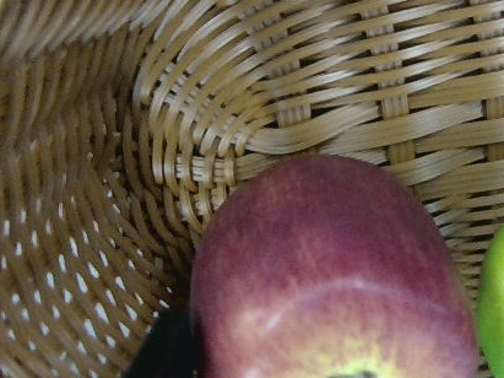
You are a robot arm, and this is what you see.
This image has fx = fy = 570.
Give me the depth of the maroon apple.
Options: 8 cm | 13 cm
13 cm
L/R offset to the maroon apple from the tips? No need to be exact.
left by 1 cm
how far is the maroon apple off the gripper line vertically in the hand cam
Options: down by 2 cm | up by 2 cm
up by 2 cm
